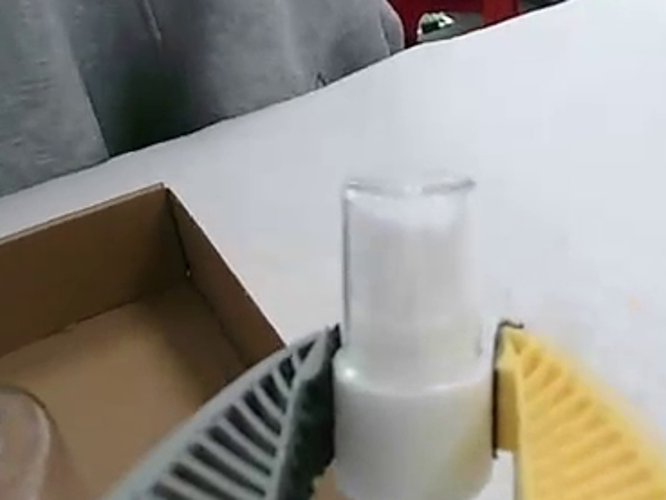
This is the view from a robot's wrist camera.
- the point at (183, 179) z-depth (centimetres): 46
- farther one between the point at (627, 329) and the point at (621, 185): point at (621, 185)
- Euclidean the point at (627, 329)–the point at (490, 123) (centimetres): 18
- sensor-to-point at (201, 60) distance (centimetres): 47
